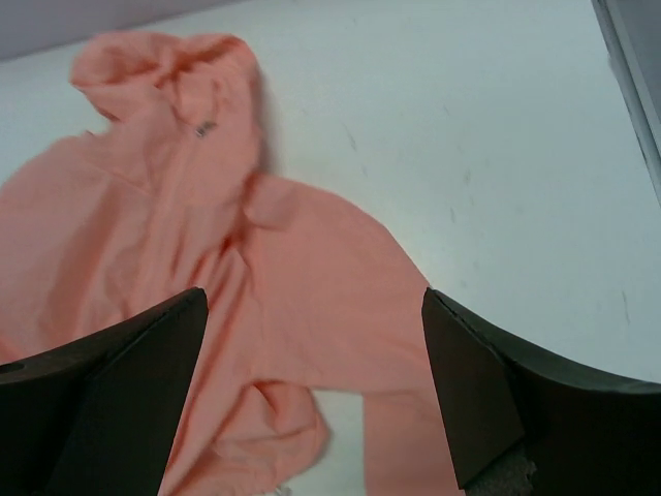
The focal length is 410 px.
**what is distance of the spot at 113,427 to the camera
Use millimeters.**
86 mm.

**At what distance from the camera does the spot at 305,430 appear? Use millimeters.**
That's 371 mm.

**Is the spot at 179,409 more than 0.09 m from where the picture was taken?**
Yes

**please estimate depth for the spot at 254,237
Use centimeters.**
About 42.8 cm.

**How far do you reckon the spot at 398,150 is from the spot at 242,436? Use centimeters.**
About 32.2 cm.

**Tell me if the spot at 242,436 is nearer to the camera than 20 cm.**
No

